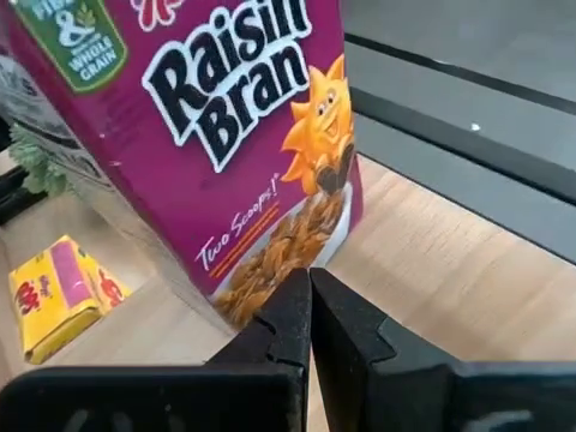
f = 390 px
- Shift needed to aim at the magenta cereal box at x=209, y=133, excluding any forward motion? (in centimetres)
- Approximately 2.4 centimeters to the left and 4.3 centimeters up.
